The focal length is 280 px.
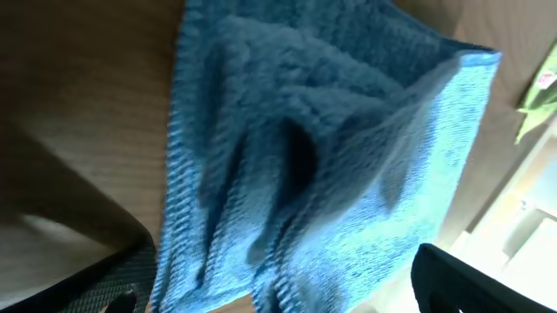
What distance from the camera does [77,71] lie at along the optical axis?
6.1cm

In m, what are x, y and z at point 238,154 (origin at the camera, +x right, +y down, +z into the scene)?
(-0.013, -0.001, 0.088)

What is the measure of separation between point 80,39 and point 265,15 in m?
0.047

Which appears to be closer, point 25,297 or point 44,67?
point 44,67

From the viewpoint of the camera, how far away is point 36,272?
0.258ft

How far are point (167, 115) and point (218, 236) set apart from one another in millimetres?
43

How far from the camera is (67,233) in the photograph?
0.079 metres

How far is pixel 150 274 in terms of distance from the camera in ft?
0.316

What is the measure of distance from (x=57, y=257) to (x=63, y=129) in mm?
41

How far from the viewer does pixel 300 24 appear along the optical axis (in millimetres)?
89

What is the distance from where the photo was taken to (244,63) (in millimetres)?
80

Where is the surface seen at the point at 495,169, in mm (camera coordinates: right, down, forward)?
(458, 28, 596)

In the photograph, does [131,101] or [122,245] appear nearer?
[131,101]

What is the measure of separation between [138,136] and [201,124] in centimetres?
1.7

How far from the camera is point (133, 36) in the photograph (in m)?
0.064

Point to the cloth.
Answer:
(331, 156)

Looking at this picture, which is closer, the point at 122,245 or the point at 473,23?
the point at 122,245

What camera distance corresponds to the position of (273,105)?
0.287 ft
